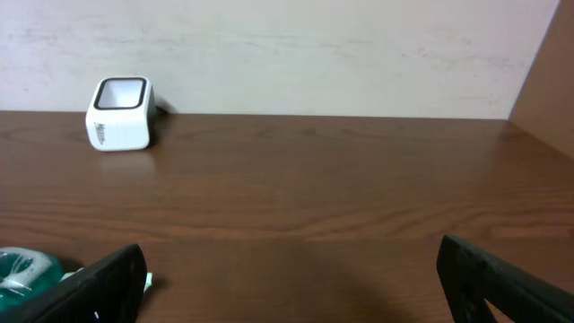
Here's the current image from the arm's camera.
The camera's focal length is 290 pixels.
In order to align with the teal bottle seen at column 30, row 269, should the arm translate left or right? Left, that's it.
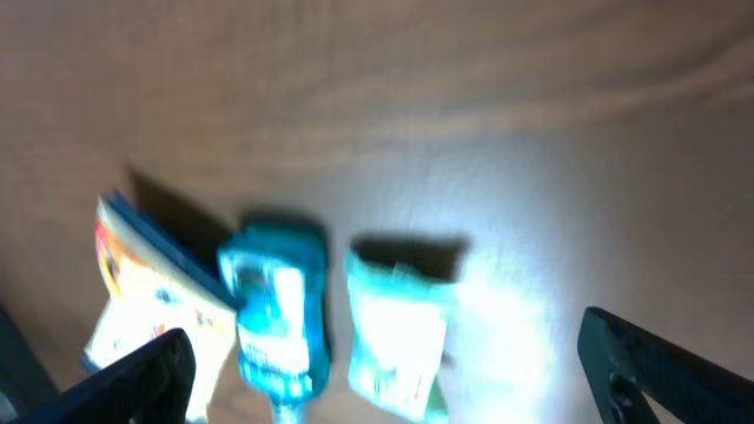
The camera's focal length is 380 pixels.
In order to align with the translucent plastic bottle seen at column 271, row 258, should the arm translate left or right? Left, that's it.
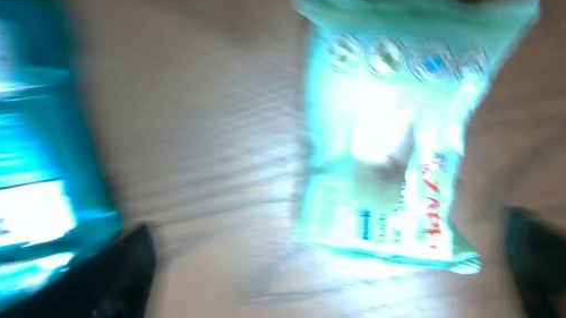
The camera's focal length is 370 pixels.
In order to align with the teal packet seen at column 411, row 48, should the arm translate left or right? Right, that's it.
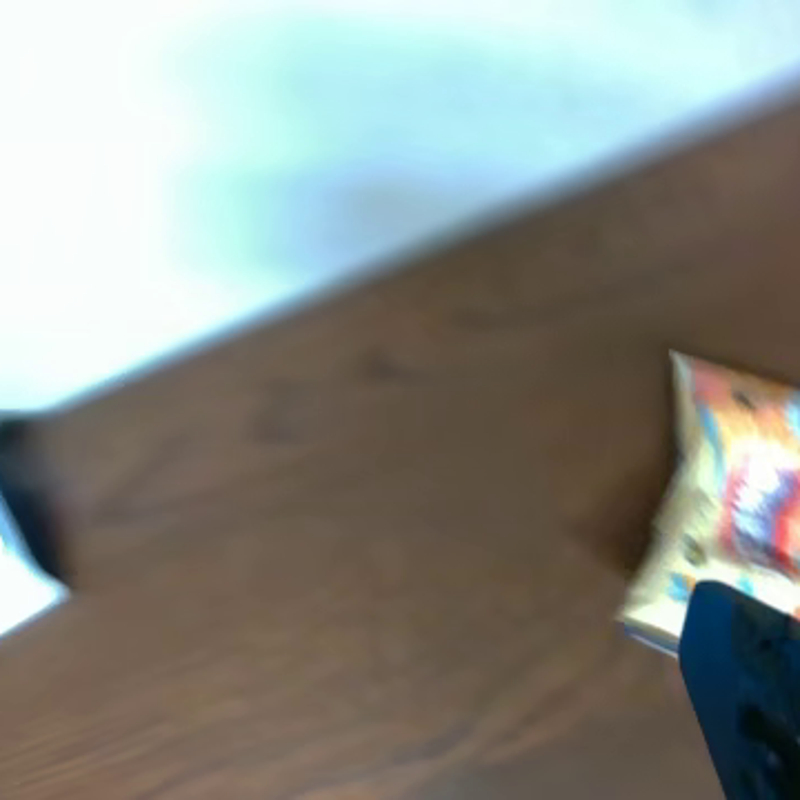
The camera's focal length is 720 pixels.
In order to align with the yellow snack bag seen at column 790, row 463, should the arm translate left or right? Right, that's it.
